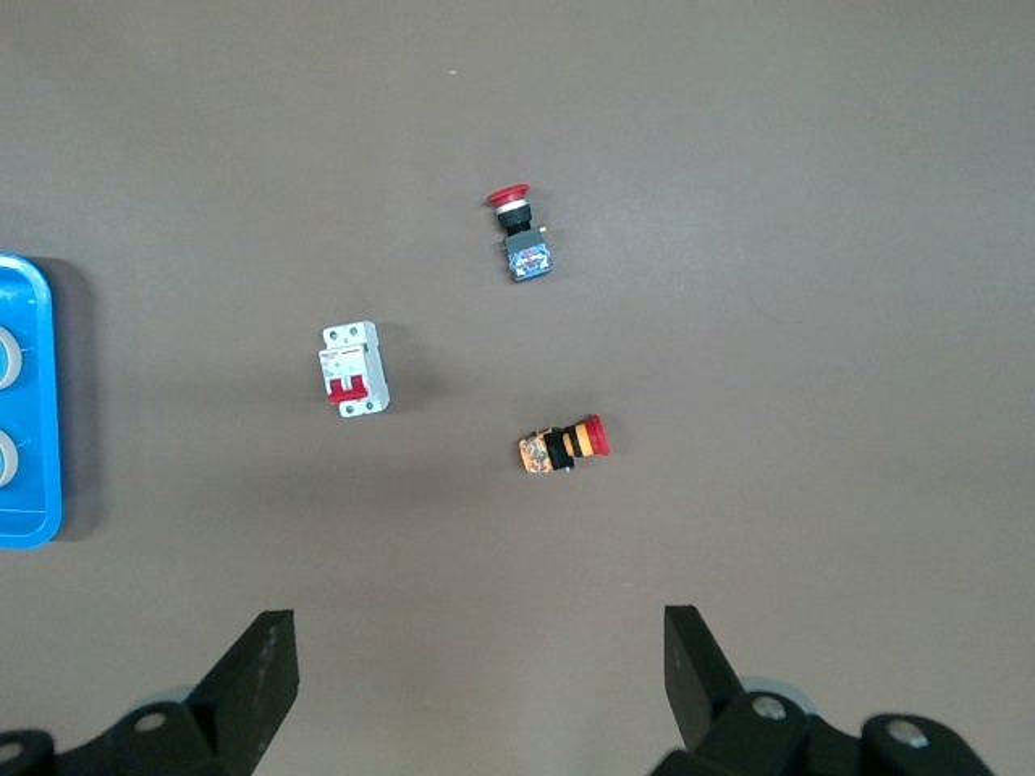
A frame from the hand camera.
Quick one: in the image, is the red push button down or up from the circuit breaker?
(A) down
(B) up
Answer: (B)
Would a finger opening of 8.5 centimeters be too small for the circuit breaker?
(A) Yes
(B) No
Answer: (B)
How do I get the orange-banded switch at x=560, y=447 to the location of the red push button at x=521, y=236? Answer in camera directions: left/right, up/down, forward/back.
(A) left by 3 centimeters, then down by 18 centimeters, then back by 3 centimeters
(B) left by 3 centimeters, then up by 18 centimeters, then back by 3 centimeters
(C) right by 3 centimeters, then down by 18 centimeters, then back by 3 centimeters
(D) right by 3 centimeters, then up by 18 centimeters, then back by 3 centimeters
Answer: (B)
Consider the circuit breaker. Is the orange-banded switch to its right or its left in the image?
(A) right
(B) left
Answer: (A)
